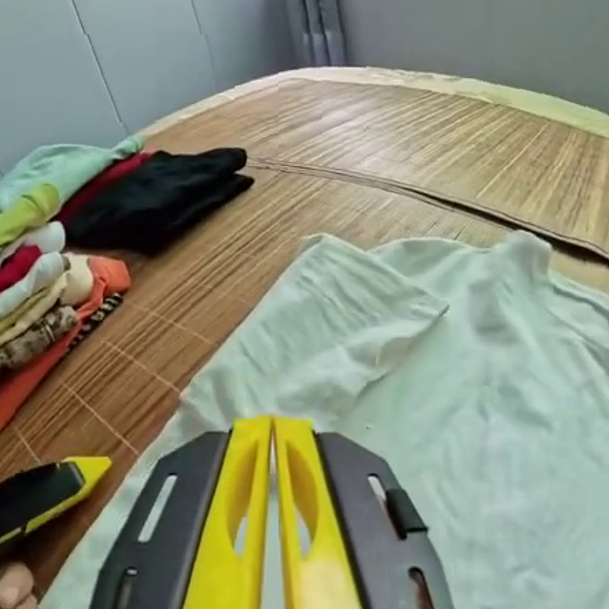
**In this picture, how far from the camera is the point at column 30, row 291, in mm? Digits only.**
343

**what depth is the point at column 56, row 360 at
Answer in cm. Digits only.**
38.0

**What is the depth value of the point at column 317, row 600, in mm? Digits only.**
54

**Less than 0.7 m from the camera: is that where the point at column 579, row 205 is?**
yes

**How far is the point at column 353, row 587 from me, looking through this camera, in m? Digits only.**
0.057

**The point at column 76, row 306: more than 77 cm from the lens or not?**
no

